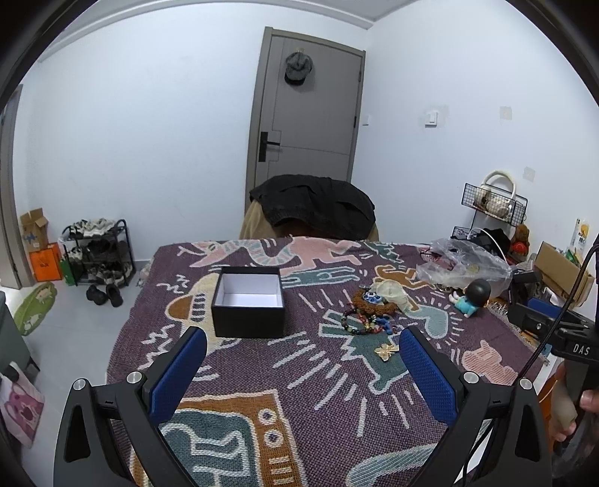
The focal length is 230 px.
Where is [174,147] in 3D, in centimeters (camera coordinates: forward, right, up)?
(137.6, -94.6, 83.8)

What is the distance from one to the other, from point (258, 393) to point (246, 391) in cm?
1.6

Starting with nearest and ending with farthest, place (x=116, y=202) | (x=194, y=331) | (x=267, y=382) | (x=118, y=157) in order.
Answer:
(x=194, y=331) → (x=267, y=382) → (x=118, y=157) → (x=116, y=202)

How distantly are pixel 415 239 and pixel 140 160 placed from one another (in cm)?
200.7

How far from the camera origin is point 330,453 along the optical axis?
182 millimetres

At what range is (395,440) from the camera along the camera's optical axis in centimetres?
19.1

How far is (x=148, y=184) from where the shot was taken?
142.4 cm

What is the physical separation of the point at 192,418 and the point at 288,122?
1.847m

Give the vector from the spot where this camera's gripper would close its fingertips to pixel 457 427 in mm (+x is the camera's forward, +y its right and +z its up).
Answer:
(-88, 47, -16)

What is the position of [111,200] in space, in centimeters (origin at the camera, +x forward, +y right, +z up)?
(134.7, -153.4, 48.4)

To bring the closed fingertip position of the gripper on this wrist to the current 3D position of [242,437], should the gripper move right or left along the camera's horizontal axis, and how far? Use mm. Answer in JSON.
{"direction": "left", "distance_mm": 62}

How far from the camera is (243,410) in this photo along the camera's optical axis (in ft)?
0.720

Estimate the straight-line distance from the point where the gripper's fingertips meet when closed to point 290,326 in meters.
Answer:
0.246

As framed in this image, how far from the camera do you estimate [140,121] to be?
1.171m

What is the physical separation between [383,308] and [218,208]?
5.389ft

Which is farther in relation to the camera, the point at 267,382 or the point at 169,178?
the point at 169,178

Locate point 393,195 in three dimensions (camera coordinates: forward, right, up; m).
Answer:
(1.416, 0.617, 0.436)

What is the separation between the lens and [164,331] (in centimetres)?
30.6

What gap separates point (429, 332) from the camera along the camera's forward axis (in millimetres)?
372

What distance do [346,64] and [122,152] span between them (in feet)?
6.417

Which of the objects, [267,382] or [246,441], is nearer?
[246,441]

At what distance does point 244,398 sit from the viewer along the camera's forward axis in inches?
9.27

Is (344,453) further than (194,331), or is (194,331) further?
(344,453)

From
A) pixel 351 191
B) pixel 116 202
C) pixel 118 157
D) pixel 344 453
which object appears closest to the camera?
pixel 344 453

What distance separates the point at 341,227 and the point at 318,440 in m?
0.733

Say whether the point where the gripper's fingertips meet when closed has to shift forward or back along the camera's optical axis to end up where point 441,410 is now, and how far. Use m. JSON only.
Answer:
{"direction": "back", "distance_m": 0.068}

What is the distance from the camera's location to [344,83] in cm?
149.4
